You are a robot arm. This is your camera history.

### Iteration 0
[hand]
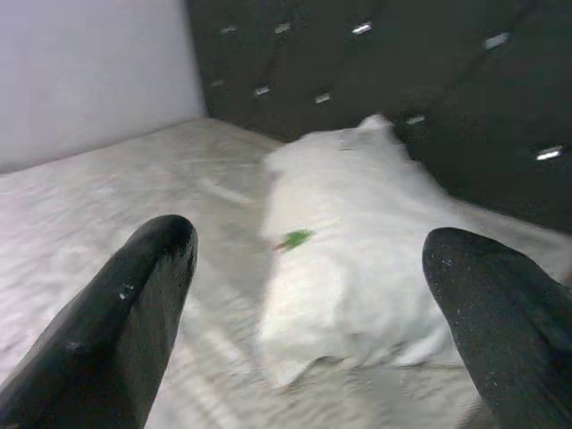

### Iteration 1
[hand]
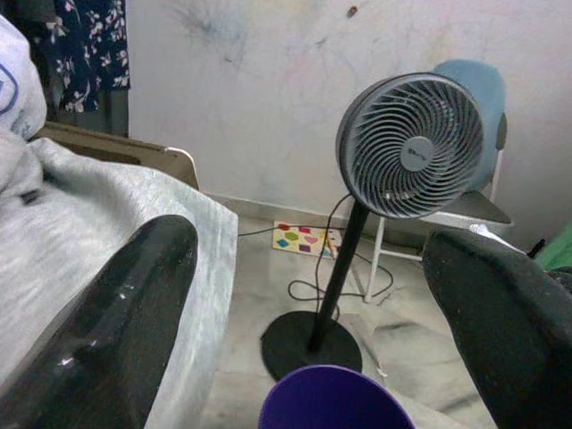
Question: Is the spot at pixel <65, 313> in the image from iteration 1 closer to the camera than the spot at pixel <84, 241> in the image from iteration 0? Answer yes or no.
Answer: Yes.

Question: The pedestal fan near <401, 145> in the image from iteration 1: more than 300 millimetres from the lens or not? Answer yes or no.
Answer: Yes.

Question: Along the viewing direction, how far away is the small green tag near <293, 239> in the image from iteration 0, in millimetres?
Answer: 537 millimetres.

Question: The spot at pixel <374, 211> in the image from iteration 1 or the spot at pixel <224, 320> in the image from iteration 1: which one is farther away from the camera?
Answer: The spot at pixel <374, 211> in the image from iteration 1.

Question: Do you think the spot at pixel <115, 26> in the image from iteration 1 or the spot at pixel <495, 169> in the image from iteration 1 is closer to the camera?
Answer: The spot at pixel <115, 26> in the image from iteration 1.

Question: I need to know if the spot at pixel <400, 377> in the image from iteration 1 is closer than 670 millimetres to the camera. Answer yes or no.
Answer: No.

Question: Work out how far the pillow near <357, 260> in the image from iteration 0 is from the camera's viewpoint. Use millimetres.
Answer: 477 millimetres.

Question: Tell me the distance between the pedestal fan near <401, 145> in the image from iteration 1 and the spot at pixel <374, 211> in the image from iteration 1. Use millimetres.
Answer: 127 millimetres.

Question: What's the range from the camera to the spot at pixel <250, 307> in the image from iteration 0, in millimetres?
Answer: 602 millimetres.

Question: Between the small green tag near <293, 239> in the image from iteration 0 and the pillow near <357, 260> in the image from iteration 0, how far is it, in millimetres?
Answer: 104 millimetres.

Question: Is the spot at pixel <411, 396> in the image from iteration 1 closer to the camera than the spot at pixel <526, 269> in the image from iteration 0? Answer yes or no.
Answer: No.

